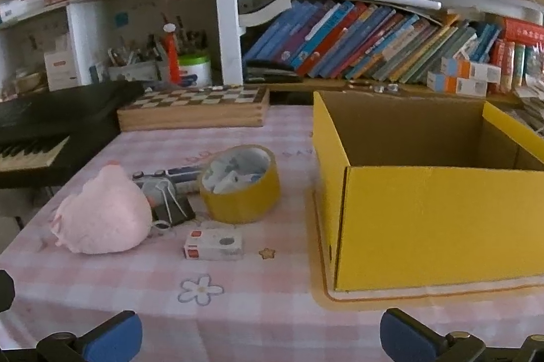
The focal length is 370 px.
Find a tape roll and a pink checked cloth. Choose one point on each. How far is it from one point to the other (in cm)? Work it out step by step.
Tape roll: pixel (246, 204), depth: about 38.2 cm
Pink checked cloth: pixel (235, 336), depth: about 29.4 cm
Gap across the image: about 11.2 cm
Depth gap = 38.2 - 29.4 = 8.8 cm
Distance = sqrt(gap across the image^2 + depth gap^2) = sqrt(11.2^2 + 8.8^2) = 14.2 cm
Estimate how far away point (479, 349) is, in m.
0.074
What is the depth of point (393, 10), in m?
0.696
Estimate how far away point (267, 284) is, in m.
0.319
